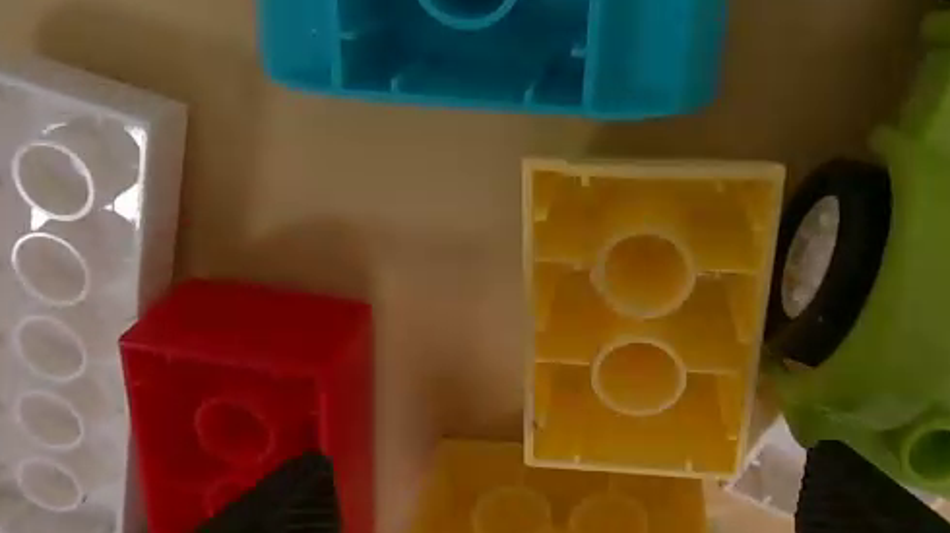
Sweeping the red block seen at [251, 411] closer to the upturned yellow block seen at [638, 320]: fingers go on which side of the red block seen at [251, 411], left or right, in the camera view? Return JSON. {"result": "left"}
If the upturned yellow block seen at [638, 320] were shoved straight toward the red block seen at [251, 411], which way would it slide in the camera's view, left or right? Return JSON. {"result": "left"}
Calling sorted(objects, key=lambda o: o.y) on pixel coordinates with y pointing down, which is last, the upturned yellow block seen at [638, 320] or the red block seen at [251, 411]? Return JSON. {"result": "the red block"}
